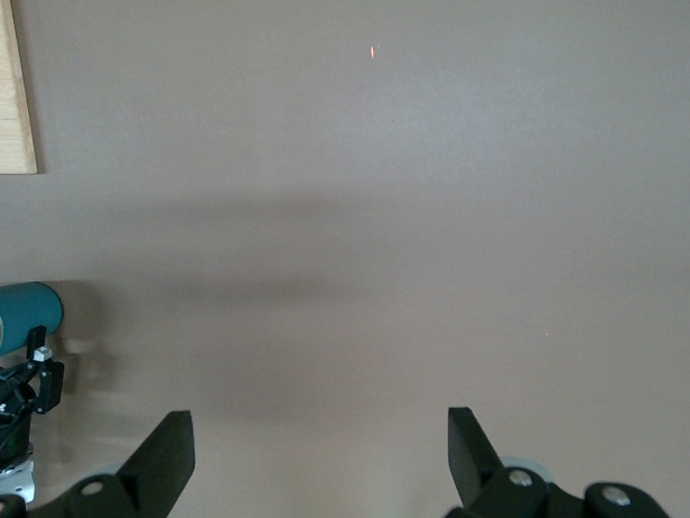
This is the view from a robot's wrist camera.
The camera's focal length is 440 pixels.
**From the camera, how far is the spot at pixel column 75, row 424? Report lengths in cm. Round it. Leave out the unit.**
62

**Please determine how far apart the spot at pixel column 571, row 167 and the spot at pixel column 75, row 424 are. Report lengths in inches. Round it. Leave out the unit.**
30

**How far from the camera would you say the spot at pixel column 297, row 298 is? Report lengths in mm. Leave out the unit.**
564

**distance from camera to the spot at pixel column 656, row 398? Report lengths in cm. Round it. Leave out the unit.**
57

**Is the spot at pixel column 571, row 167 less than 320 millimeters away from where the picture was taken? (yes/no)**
No

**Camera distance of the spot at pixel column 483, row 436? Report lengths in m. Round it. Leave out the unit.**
0.13

